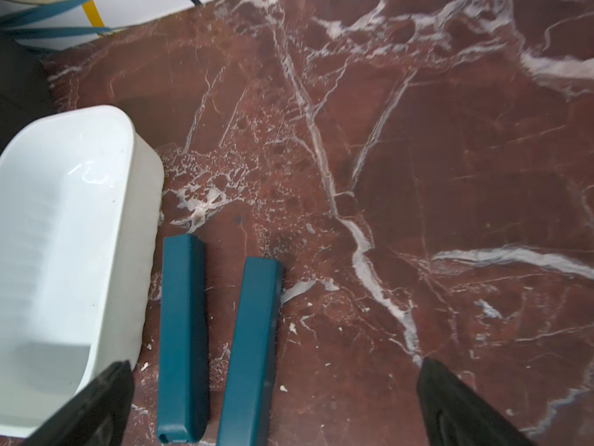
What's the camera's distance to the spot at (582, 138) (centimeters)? About 23.1 centimeters
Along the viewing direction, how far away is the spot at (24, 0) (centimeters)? About 35.8 centimeters
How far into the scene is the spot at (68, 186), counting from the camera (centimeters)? About 31.8 centimeters
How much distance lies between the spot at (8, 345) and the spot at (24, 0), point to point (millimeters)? About 415 millimeters
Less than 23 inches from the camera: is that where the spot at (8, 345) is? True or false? True
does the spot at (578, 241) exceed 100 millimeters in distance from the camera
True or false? True
